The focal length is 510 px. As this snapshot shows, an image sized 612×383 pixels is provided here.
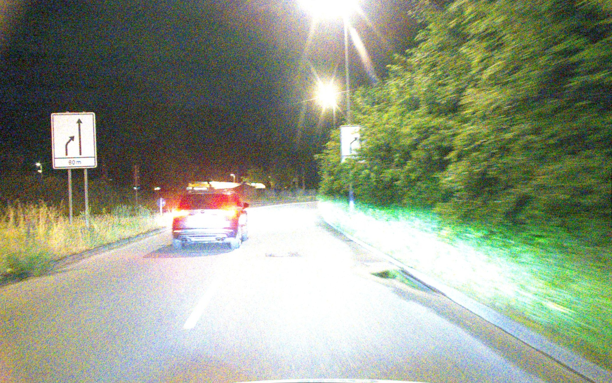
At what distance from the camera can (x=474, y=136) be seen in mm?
10017

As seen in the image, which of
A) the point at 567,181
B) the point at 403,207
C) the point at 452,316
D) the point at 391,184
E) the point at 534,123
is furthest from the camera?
the point at 391,184

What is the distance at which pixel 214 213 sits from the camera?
42.4ft

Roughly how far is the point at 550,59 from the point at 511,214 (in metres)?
3.08

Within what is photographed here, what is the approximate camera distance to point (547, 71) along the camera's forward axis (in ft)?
28.6

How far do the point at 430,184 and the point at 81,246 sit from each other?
29.5 feet

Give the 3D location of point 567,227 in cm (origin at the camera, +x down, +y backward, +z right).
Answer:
(61, -862, 430)

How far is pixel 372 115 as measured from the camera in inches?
802

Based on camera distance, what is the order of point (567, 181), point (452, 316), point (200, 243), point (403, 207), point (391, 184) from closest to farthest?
point (452, 316) → point (567, 181) → point (200, 243) → point (403, 207) → point (391, 184)

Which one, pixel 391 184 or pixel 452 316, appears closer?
pixel 452 316

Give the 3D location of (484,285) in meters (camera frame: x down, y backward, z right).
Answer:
(1.23, -6.87, 2.32)

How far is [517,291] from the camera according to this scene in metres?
6.36

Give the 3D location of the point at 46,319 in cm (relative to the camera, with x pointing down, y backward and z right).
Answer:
(155, -641, -330)

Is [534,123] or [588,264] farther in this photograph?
[534,123]

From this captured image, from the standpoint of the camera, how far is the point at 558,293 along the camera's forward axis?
219 inches

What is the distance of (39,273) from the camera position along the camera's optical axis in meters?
9.35

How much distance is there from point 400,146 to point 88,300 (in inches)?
423

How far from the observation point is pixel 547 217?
7.91 metres

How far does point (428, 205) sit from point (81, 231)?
987 cm

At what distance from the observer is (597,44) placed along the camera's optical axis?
7382 millimetres

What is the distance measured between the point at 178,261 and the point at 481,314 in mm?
7219

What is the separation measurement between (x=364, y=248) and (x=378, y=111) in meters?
11.2

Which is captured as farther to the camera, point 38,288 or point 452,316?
point 38,288
